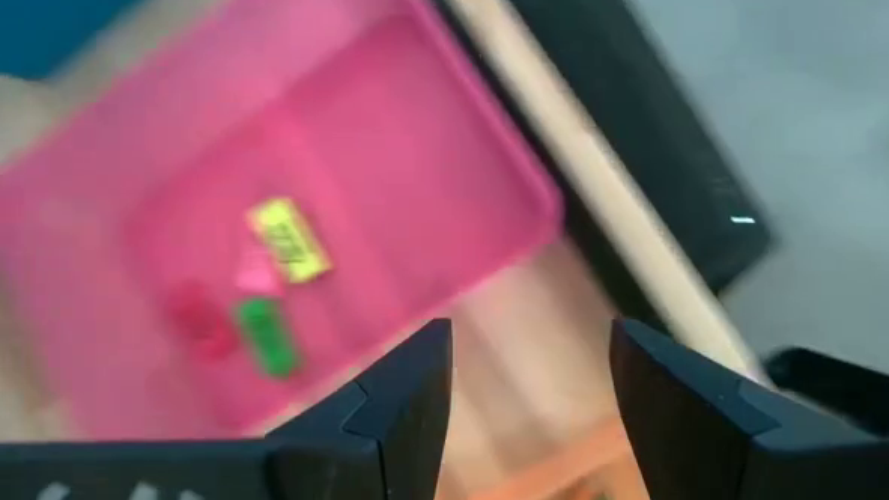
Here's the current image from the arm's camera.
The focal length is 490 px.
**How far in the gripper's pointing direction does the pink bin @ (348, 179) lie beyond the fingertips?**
7.5 inches.

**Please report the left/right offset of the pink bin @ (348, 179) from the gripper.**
Left 3.8 inches.

